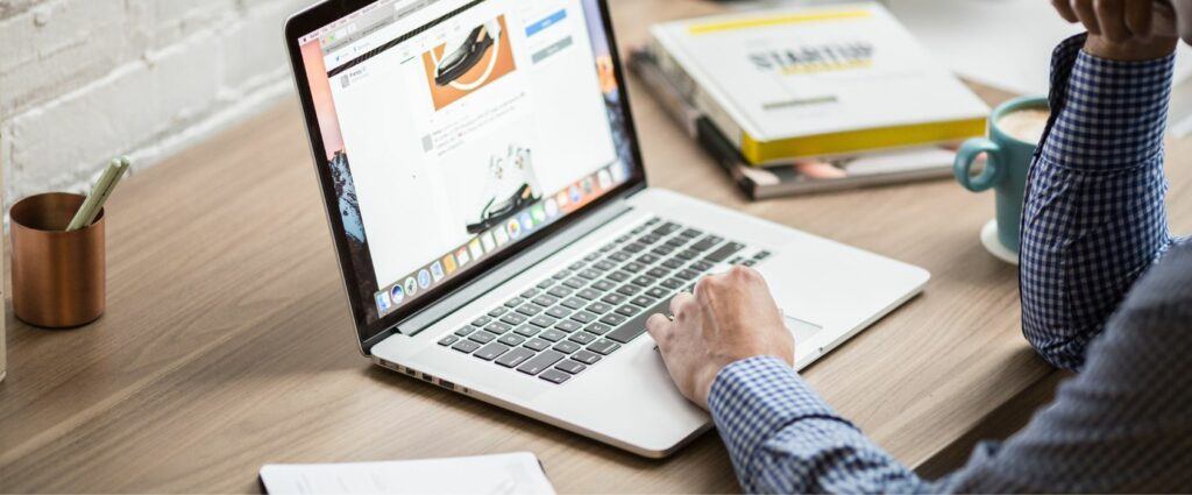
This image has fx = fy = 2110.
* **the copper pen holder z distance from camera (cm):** 149
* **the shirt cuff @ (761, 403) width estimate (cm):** 7
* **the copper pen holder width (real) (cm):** 7
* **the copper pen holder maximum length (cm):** 10
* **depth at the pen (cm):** 146
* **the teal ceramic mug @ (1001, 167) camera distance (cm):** 161
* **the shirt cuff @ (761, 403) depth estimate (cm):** 135
